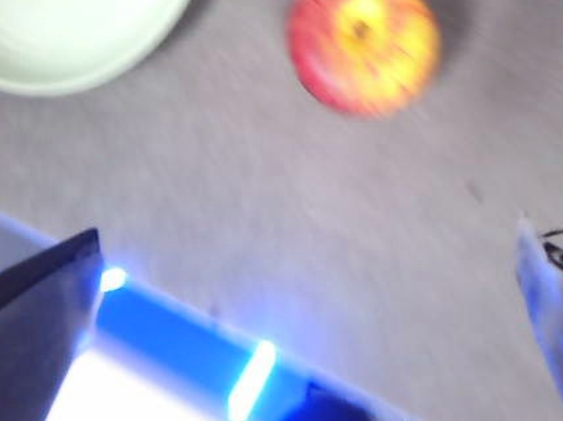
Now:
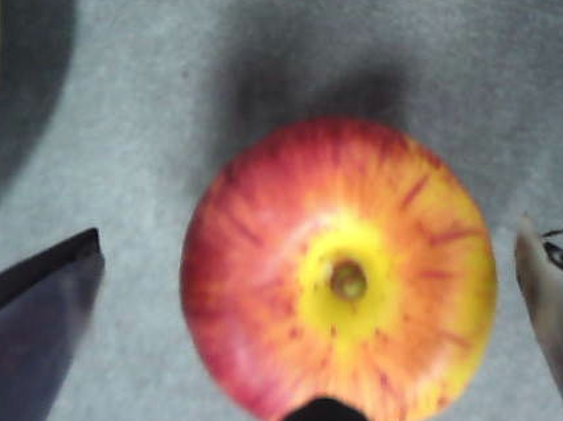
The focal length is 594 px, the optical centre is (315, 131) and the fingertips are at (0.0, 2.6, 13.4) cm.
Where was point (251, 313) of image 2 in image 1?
[318, 38]
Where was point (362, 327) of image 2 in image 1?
[366, 50]
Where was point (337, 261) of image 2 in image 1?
[358, 22]
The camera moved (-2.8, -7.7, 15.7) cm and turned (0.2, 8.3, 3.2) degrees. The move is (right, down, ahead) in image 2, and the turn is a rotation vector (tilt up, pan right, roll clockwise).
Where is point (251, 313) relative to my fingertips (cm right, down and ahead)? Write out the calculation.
Match in image 1: (318, 38)
Lens distortion: small
With the camera's turn undone = (318, 38) rotated by (-0.2, -8.3, -3.2) degrees = (226, 42)
Parallax in y = 42 - 313 = -271 px
Pixels from centre = 42 - 131 = -89 px
Depth = (focal length * move down - pixels from centre * move ahead) / parallax = (594 * (-7.7) - (-89) * 15.7) / (-271) = (-4573.8 - (-1397.3)) / (-271) = -3176.5 / (-271) = 11.7 cm
Right of the camera = (x - centre x) * depth / focal length = (251 - 315) * 11.7 / 594 = -1.3 cm
Down from the camera = (y - centre y) * depth / focal length = (313 - 131) * 11.7 / 594 = 3.6 cm
From the fingertips = (right, down, depth) - fingertips = (-1.3, 3.6, 11.7) - (0.0, 2.6, 13.4) = (-1.3, 1.0, -1.7) cm
Between the fingers? yes
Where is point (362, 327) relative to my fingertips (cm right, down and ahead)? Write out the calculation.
Match in image 1: (366, 50)
Lens distortion: small
With the camera's turn undone = (366, 50) rotated by (-0.2, -8.3, -3.2) degrees = (275, 52)
Parallax in y = 52 - 327 = -275 px
Pixels from centre = 52 - 131 = -79 px
Depth = (focal length * move down - pixels from centre * move ahead) / parallax = (594 * (-7.7) - (-79) * 15.7) / (-275) = (-4573.8 - (-1240.3)) / (-275) = -3333.5 / (-275) = 12.1 cm
Right of the camera = (x - centre x) * depth / focal length = (362 - 315) * 12.1 / 594 = 1.0 cm
Down from the camera = (y - centre y) * depth / focal length = (327 - 131) * 12.1 / 594 = 4.0 cm
From the fingertips = (right, down, depth) - fingertips = (1.0, 4.0, 12.1) - (0.0, 2.6, 13.4) = (1.0, 1.4, -1.3) cm
Between the fingers? yes
